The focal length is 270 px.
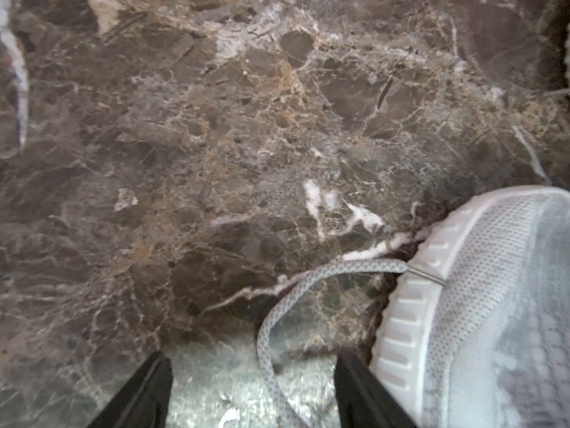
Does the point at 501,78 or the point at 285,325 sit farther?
the point at 501,78

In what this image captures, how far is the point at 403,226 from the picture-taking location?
14.5cm

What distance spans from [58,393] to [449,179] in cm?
20.2

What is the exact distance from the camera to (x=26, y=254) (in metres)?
0.097

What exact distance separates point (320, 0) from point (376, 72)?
4.2cm

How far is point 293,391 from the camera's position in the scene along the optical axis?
128 mm

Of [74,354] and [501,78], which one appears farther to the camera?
[501,78]

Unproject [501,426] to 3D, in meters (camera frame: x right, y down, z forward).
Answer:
(0.083, 0.077, 0.116)

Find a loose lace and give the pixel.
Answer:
(264, 341)

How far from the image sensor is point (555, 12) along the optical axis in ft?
0.565

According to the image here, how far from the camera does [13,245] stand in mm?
95

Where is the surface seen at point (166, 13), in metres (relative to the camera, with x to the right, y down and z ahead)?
(-0.052, -0.082, 0.112)

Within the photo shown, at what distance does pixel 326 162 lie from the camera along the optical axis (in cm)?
13.3

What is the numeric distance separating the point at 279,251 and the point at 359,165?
56mm

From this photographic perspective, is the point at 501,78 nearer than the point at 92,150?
No

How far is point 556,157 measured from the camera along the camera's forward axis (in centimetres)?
17.2

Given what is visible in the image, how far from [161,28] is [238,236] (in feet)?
0.299

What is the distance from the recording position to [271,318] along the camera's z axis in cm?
12.5
